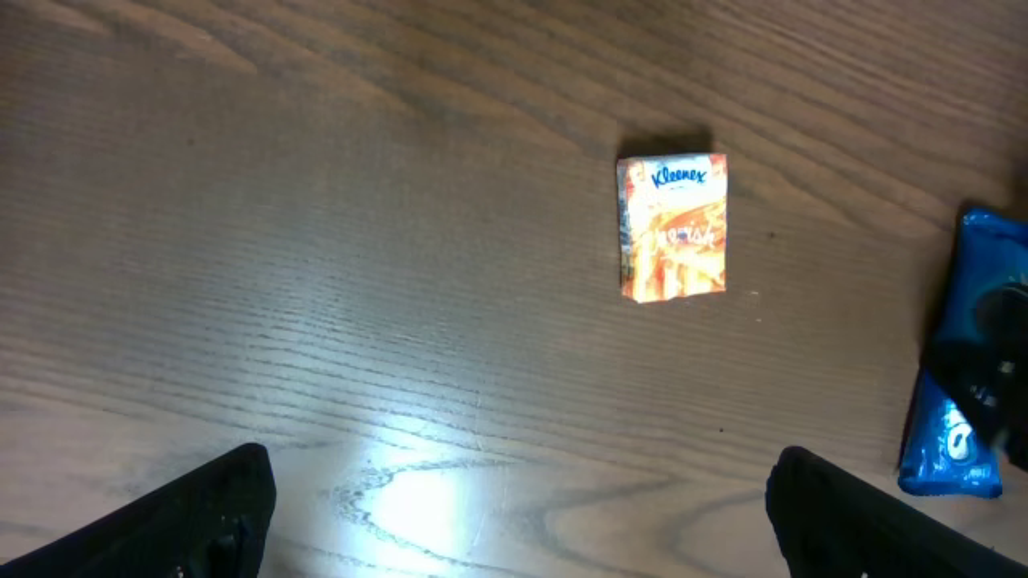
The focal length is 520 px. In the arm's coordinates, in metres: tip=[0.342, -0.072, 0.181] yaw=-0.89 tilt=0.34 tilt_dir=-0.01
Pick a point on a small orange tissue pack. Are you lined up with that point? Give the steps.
Small orange tissue pack: at (672, 187)
Spot straight below the gripper: (438, 283)
Offset right in the image ≈ 0.115 m
Offset up in the image ≈ 0.051 m
Image right, in the arm's axes = (cos(yaw), sin(yaw)) = (cos(-0.89), sin(-0.89)) = (0.629, -0.777)
Image up, in the arm's axes = (-sin(yaw), cos(yaw)) = (0.777, 0.629)
Move = offset right × image right + offset up × image up = 0.115 × (0.629, -0.777) + 0.051 × (0.777, 0.629) = (0.112, -0.057) m
New position = tip + move = (0.342, -0.072) + (0.112, -0.057) = (0.454, -0.129) m
Distance to move = √(0.112² + (-0.057)²) = 0.126 m
Lined up (within 0.02 m)? 0.126 ≥ 0.02, so no
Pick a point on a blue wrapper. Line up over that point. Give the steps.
Blue wrapper: at (948, 466)
Spot straight below the gripper: (438, 283)
Offset right in the image ≈ 0.342 m
Offset up in the image ≈ -0.134 m
Image right, in the arm's axes = (cos(yaw), sin(yaw)) = (cos(-0.89), sin(-0.89)) = (0.629, -0.777)
Image up, in the arm's axes = (-sin(yaw), cos(yaw)) = (0.777, 0.629)
Move = offset right × image right + offset up × image up = 0.342 × (0.629, -0.777) + (-0.134) × (0.777, 0.629) = (0.111, -0.350) m
New position = tip + move = (0.342, -0.072) + (0.111, -0.350) = (0.453, -0.422) m
Distance to move = √(0.111² + (-0.350)²) = 0.367 m
Lined up to begin with (within 0.02 m)? 0.367 ≥ 0.02, so no
